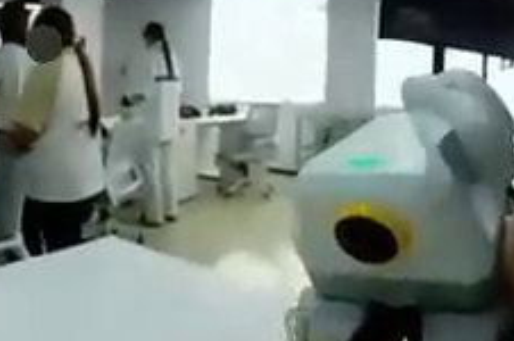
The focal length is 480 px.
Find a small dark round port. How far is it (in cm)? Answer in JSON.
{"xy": [360, 237], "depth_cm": 16.2}
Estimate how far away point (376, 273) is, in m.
0.170
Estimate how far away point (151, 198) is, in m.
3.711
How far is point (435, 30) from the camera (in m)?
0.852
